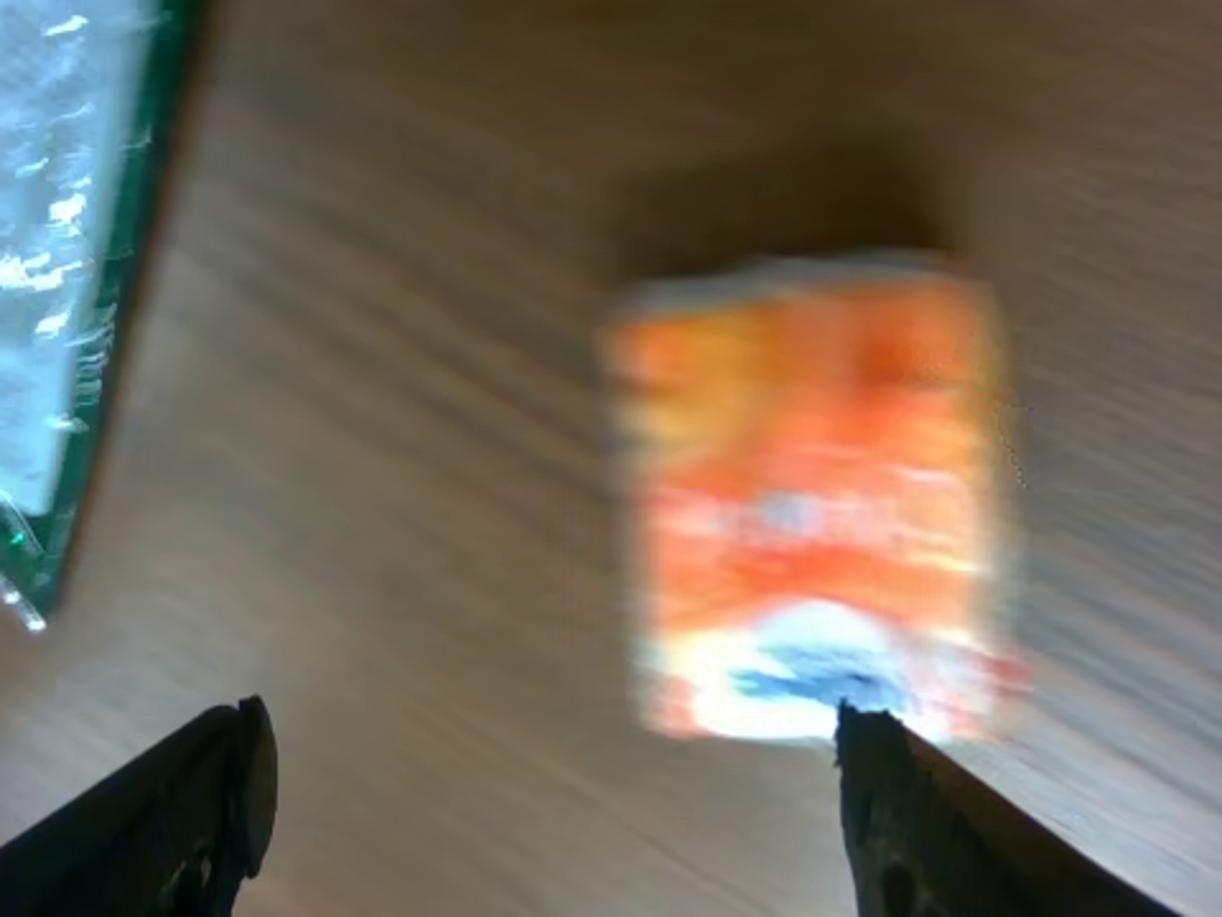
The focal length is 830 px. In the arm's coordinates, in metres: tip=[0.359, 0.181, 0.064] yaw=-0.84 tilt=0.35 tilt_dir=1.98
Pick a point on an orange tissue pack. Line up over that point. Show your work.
Orange tissue pack: pixel (808, 370)
Going straight down, the gripper lands at: (630, 587)
Error right in the image ≈ 0.024 m
Error up in the image ≈ 0.037 m
Image right, in the arm's axes = (cos(yaw), sin(yaw)) = (cos(-0.84), sin(-0.84)) = (0.667, -0.745)
Image up, in the arm's axes = (-sin(yaw), cos(yaw)) = (0.745, 0.667)
Move = error right * image right + error up * image up = 0.024 * (0.667, -0.745) + 0.037 * (0.745, 0.667) = (0.044, 0.007) m
New position = tip + move = (0.359, 0.181) + (0.044, 0.007) = (0.403, 0.188) m
Length of the move = sqrt(0.044^2 + 0.007^2) = 0.045 m
Lined up before the move (within 0.02 m)? 0.045 >= 0.02, so no
